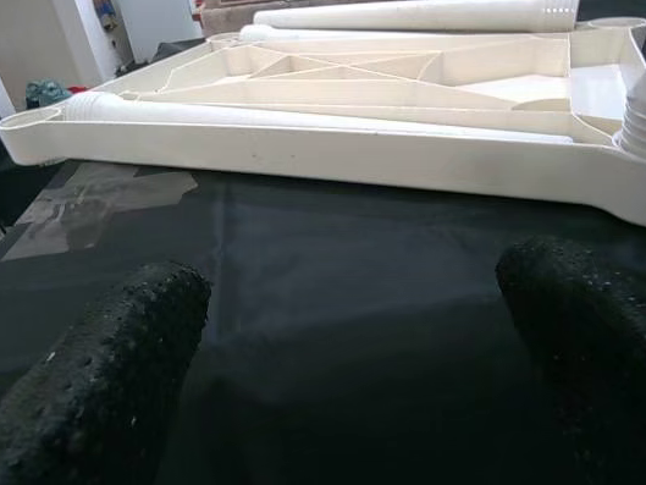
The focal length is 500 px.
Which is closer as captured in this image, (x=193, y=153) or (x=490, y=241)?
(x=490, y=241)

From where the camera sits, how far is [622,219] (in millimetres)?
245

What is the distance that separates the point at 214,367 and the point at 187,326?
0.12 metres

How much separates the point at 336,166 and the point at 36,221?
0.664 ft

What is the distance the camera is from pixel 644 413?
0.06 m

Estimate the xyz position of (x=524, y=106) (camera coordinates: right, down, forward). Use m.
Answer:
(0.123, -0.082, 0.299)

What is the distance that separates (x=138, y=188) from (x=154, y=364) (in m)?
0.30

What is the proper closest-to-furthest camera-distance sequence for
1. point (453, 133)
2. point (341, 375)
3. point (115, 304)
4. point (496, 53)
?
1. point (115, 304)
2. point (341, 375)
3. point (453, 133)
4. point (496, 53)

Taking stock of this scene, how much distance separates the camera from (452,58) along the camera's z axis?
1.432ft

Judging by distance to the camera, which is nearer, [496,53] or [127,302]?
[127,302]

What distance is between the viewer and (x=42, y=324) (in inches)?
9.13

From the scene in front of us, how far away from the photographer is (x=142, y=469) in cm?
7.1

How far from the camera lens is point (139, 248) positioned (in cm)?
28.2

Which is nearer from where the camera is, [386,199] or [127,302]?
[127,302]

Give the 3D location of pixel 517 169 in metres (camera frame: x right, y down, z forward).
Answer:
(0.101, -0.038, 0.256)

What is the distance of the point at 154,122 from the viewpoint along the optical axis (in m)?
0.35

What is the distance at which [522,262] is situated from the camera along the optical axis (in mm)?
94

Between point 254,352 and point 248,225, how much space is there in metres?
0.10

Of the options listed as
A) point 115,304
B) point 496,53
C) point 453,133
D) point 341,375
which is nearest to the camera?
point 115,304

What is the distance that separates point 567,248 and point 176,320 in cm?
6.9

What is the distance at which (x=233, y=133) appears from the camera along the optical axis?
13.06 inches

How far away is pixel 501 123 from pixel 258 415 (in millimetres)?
212

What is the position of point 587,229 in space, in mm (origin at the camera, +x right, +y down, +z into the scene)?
(133, -7, 247)
